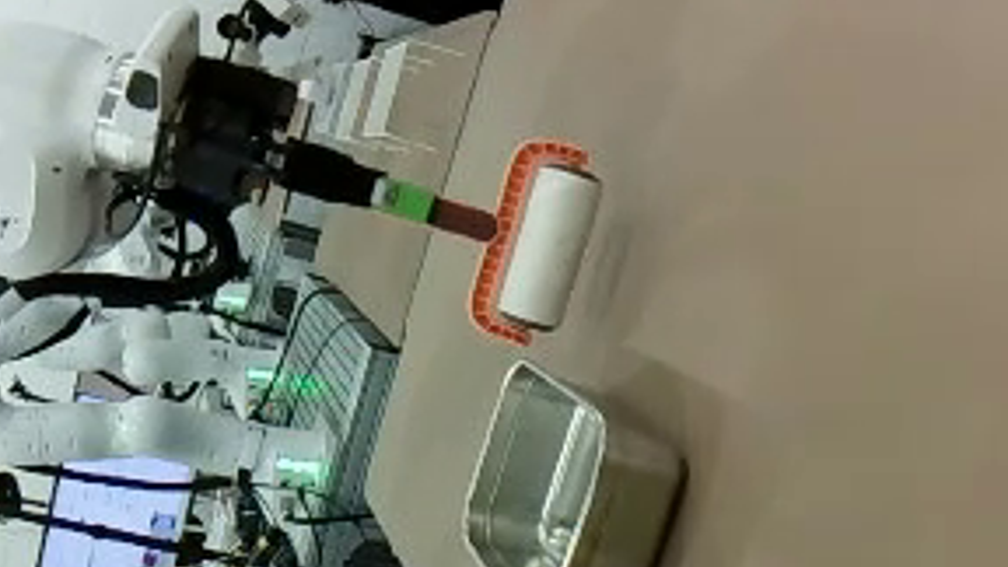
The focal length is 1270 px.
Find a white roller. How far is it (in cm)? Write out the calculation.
Location: (561, 201)
Edges: (523, 325), (573, 168)
Apparent size = sqrt((573 - 523)^2 + (325 - 168)^2) = 165 px
Physical size ≈ 10.6 cm
Distance = focal length * physical size / apparent size = 1270 * 10.6 / 165 = 81.6 cm
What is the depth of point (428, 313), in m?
1.253
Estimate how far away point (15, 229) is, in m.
0.837
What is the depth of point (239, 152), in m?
0.823
